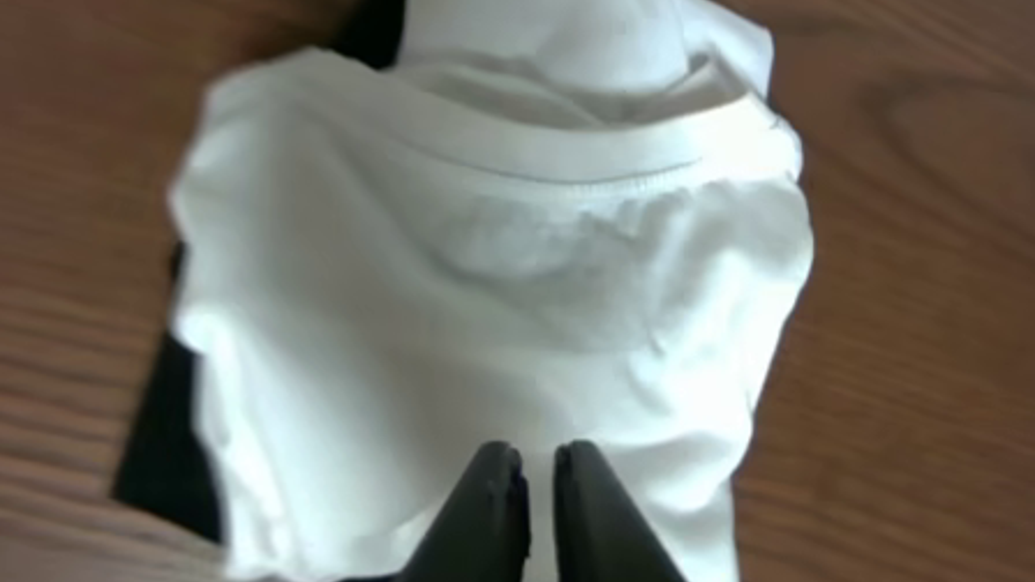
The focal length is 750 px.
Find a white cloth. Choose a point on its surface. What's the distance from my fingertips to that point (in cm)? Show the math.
Where the fingertips would meet: at (533, 479), depth ≈ 9.5 cm
White cloth: at (497, 236), depth ≈ 23.2 cm
Ahead = object depth − fingertip depth = 23.2 − 9.5 = 13.7 cm
Right of the fingertips ≈ -1.2 cm
Down from the fingertips ≈ -2.7 cm
Straight-line distance = √(ahead² + right² + down²) = √(13.7² + (-1.2)² + (-2.7)²) = 14.0 cm
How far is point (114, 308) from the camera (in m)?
0.265
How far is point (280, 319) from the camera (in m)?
0.202
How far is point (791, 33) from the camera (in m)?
0.354
